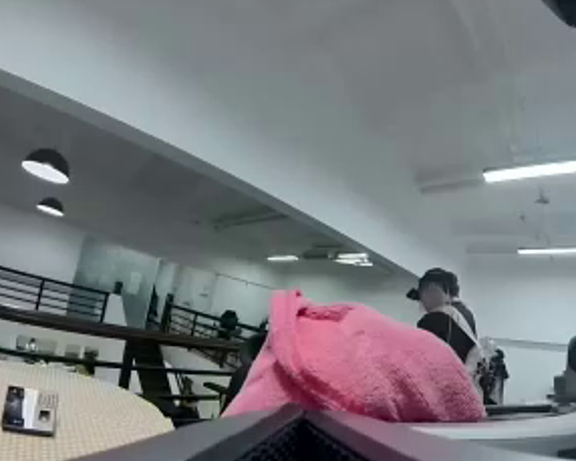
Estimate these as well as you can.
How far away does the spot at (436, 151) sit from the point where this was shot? 13.4 feet
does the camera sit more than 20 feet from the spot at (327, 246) yes
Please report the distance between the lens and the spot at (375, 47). 9.5 feet
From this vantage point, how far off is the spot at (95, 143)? 18.2 feet
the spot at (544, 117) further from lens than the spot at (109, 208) no
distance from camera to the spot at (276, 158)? 9.1 feet
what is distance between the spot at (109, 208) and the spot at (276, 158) 20.1 feet
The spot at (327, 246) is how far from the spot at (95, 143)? 19.4 feet
